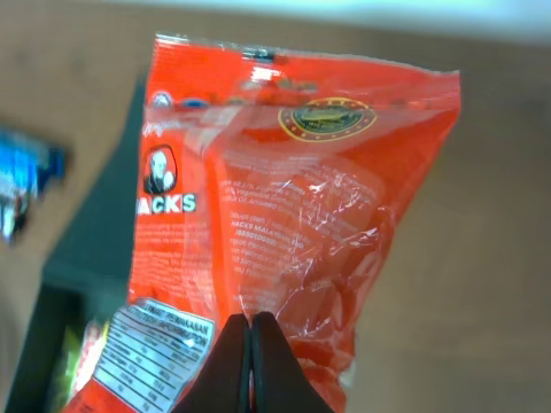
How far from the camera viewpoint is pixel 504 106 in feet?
1.361

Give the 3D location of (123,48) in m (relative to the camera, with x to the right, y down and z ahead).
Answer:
(-0.195, -0.202, 0.459)

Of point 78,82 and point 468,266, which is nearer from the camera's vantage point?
point 468,266

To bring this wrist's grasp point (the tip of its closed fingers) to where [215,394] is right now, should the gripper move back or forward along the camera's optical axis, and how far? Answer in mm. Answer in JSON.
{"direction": "back", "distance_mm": 34}

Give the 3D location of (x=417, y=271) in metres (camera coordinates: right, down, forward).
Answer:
(0.144, 0.067, 0.394)

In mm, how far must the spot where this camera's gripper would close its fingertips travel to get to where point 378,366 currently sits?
334

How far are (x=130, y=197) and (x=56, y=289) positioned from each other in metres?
0.118

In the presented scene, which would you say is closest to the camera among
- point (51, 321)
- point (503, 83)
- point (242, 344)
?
point (242, 344)

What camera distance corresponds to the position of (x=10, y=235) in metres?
0.417

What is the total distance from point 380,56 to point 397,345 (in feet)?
1.033

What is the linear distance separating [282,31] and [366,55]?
10.3 centimetres

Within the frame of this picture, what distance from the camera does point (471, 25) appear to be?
1.404 ft

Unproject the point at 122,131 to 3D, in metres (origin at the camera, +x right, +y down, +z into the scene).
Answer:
(-0.188, -0.092, 0.441)

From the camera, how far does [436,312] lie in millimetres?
387

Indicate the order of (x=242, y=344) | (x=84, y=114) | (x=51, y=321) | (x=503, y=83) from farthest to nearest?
(x=84, y=114), (x=503, y=83), (x=51, y=321), (x=242, y=344)

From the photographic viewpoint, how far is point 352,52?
1.430ft

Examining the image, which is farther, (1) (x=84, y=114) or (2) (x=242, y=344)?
(1) (x=84, y=114)

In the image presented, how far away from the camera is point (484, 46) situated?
1.402ft

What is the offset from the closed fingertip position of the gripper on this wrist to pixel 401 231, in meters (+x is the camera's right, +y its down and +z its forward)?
(0.139, -0.008, 0.308)

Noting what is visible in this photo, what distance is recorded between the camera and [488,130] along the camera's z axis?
0.412 metres

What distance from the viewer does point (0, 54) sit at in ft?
1.546

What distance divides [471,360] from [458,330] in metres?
0.030

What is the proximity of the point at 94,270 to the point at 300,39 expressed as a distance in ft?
1.128

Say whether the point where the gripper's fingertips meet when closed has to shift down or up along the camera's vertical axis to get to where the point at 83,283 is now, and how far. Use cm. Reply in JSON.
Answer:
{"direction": "down", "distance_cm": 3.8}

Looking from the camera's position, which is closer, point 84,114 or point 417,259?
point 417,259

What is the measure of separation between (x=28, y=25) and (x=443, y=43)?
530mm

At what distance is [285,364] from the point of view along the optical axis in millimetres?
68
